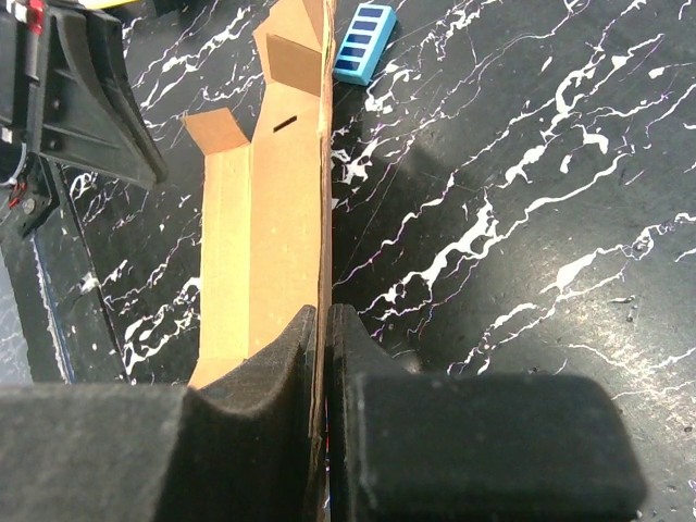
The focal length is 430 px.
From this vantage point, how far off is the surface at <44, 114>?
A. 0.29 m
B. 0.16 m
A. 0.29 m
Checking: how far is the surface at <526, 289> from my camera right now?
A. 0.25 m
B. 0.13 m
A. 0.25 m
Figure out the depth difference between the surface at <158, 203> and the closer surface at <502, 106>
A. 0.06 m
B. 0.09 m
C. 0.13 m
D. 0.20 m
C. 0.13 m
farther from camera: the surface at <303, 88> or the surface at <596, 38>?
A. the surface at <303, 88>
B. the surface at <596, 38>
A. the surface at <303, 88>
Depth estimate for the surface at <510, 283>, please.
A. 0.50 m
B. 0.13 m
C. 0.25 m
C. 0.25 m
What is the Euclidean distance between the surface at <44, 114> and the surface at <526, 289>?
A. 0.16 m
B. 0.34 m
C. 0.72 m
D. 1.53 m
B. 0.34 m
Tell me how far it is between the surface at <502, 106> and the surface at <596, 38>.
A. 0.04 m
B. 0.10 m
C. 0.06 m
C. 0.06 m
